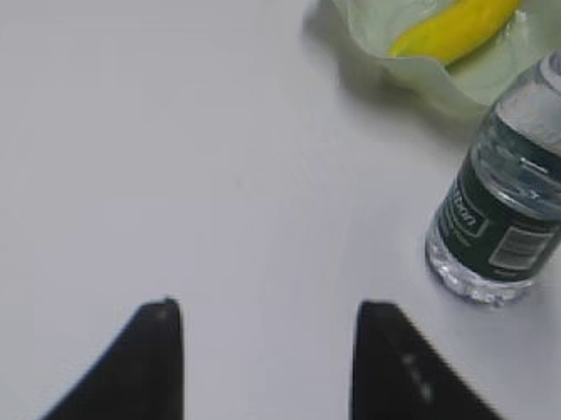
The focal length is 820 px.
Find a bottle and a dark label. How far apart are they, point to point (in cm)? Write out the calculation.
Bottle: at (548, 143), depth ~ 34.6 cm
Dark label: at (504, 244), depth ~ 38.3 cm
Gap across the image ~ 4.7 cm
Depth gap = 38.3 - 34.6 = 3.7 cm
Distance = sqrt(gap across the image**2 + depth gap**2) = sqrt(4.7**2 + 3.7**2) = 6.0 cm
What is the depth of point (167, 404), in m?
0.102
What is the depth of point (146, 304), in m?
0.394
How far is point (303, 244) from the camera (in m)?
0.437
